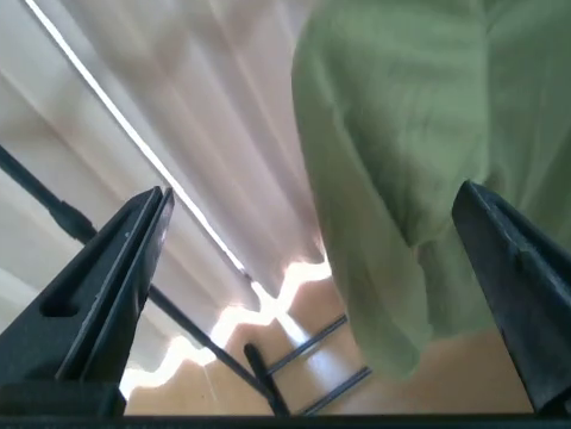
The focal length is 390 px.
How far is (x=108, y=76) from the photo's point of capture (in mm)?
699

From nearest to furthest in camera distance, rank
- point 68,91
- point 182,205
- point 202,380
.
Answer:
point 68,91 < point 182,205 < point 202,380

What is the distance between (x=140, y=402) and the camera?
1193 millimetres

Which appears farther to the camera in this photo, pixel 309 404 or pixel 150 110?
pixel 309 404

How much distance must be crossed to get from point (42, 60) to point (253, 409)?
3.145 ft

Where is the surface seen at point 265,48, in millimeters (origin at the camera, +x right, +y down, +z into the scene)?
(-40, -346, 804)

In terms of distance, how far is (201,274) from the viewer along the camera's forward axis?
43.69 inches

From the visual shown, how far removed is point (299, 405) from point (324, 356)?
0.14 m

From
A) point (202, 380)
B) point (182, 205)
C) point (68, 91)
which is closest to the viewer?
point (68, 91)

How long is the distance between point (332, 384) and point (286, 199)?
51.5 cm

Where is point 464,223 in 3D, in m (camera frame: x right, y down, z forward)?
(0.077, 0.004, 0.166)

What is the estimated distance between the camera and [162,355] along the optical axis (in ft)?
4.06

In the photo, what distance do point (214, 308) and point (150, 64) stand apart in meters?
0.76

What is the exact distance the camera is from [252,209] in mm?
1049

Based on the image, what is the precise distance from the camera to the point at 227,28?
2.445 ft

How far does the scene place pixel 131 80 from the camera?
720 millimetres

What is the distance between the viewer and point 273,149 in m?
0.96

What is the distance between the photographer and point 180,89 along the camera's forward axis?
30.47 inches

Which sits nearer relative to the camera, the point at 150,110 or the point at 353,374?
the point at 150,110

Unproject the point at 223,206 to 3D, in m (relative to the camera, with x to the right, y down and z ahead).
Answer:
(-0.159, -0.020, 0.995)

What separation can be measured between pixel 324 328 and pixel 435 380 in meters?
0.33

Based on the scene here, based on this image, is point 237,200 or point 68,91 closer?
point 68,91

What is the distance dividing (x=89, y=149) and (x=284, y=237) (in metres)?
0.60
